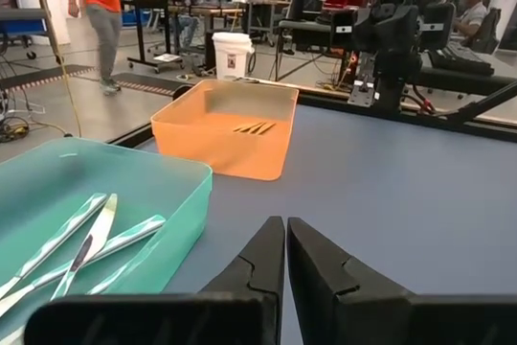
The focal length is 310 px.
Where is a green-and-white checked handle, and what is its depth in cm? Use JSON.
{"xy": [94, 204], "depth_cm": 32.6}
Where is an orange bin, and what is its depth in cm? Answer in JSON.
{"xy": [223, 104], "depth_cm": 61.8}
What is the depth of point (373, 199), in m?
0.391
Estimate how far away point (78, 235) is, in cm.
29.5
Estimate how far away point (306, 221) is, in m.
0.342
